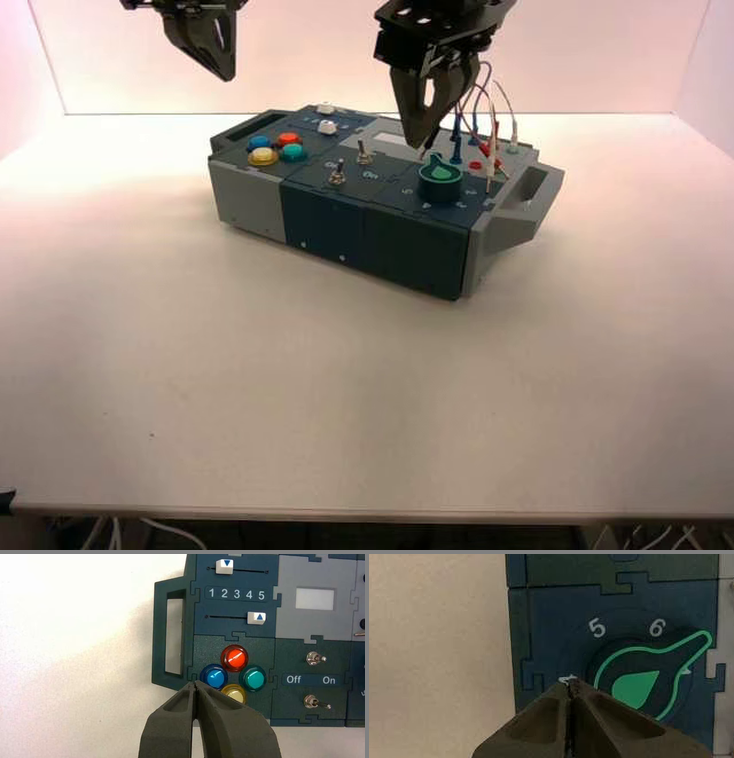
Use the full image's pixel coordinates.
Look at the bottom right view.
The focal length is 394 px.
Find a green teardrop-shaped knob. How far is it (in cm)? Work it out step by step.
Position in the image: (647, 682)
Opposite edges: (620, 676), (650, 692)
Apparent span = √((650 - 620)² + (692 - 676)²) = 34 px
Real span ≈ 1.7 cm
Depth = focal length · real span / apparent span = 394 · 1.7 / 34 = 19.7 cm
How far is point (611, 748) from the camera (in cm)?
8.6
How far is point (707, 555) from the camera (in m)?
0.201
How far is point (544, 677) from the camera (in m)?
0.208
